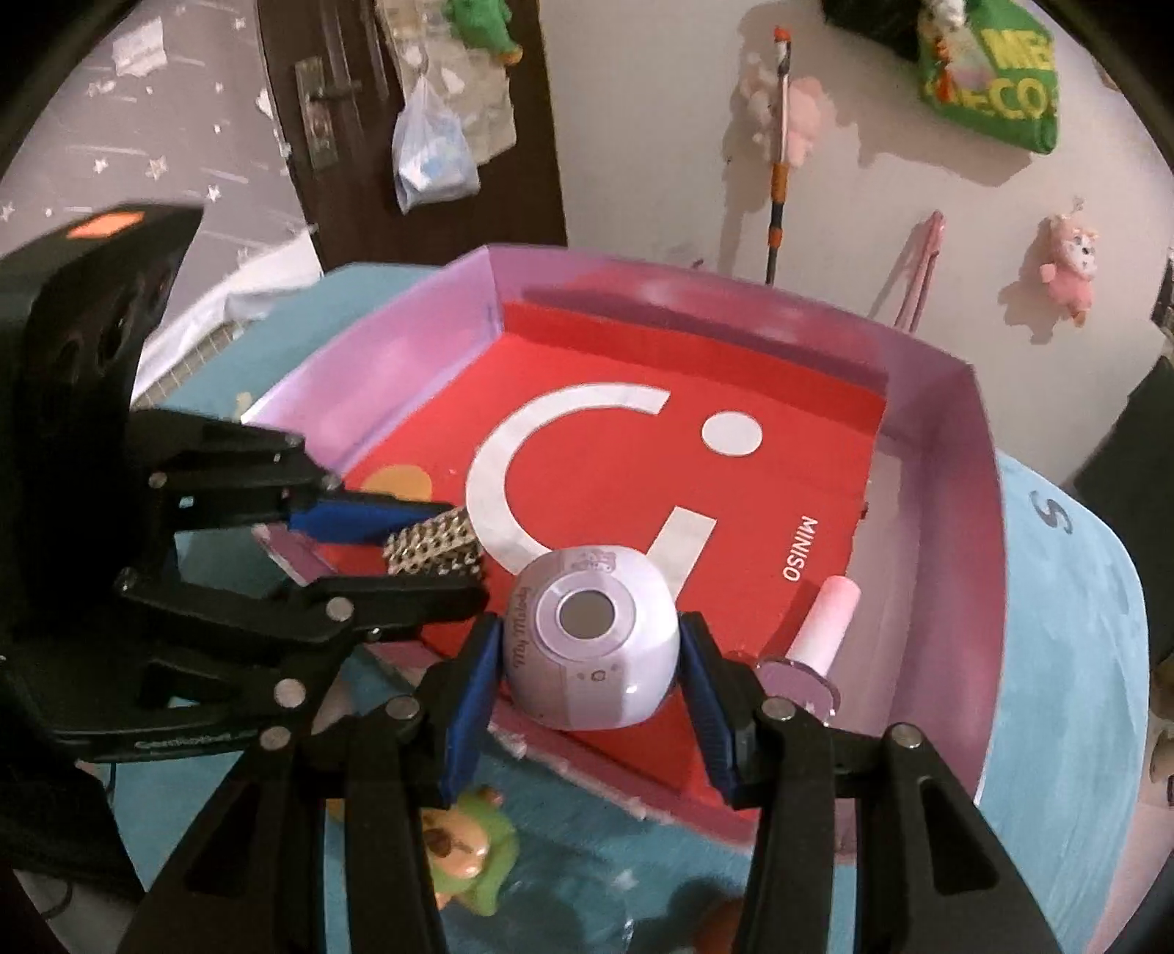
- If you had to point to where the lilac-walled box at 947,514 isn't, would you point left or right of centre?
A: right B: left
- B: left
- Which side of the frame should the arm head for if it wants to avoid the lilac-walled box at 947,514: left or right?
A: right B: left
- B: left
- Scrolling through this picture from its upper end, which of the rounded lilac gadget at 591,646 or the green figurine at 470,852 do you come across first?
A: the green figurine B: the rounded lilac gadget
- B: the rounded lilac gadget
